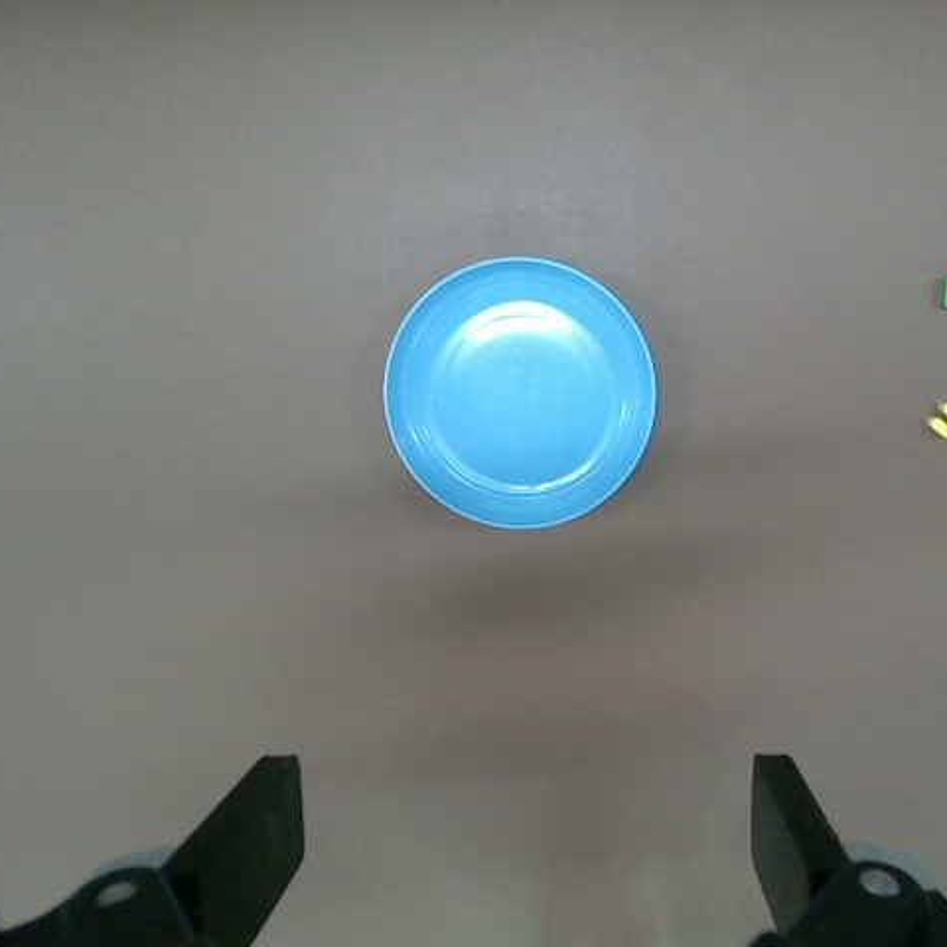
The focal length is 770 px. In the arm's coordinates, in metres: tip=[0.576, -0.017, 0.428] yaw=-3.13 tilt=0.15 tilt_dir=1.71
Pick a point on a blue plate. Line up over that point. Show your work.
Blue plate: at (519, 391)
Going straight down, the gripper lands at: (552, 429)
Offset right in the picture ~ -0.024 m
Offset up in the picture ~ 0.030 m
Picture right, in the arm's axes = (cos(yaw), sin(yaw)) = (cos(-3.13), sin(-3.13)) = (-1.000, -0.012)
Picture up, in the arm's axes = (-sin(yaw), cos(yaw)) = (0.012, -1.000)
Move = offset right * picture right + offset up * picture up = -0.024 * (-1.000, -0.012) + 0.030 * (0.012, -1.000) = (0.024, -0.030) m
Goal = tip + move = (0.576, -0.017) + (0.024, -0.030) = (0.600, -0.047) m
Distance to move = sqrt(0.024**2 + (-0.030)**2) = 0.038 m
Already lined up (within 0.02 m)? 0.038 >= 0.02, so no
